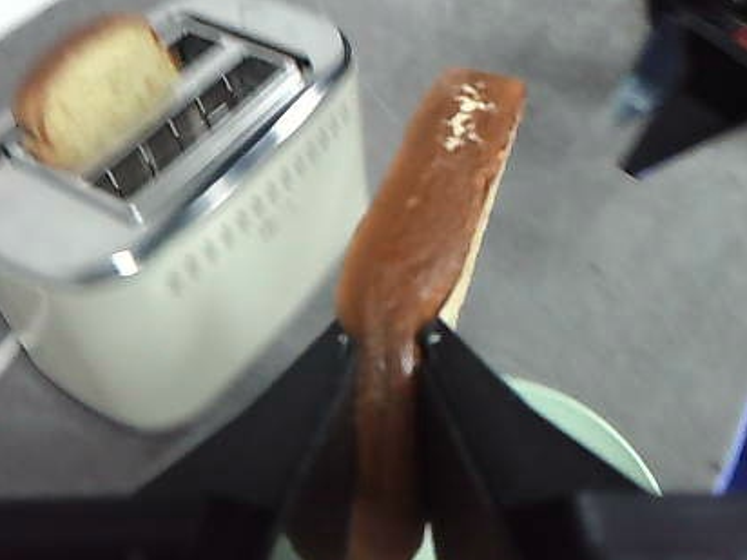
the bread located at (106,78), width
6.3 centimetres
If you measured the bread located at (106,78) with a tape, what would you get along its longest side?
10.2 centimetres
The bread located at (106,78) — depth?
48.5 centimetres
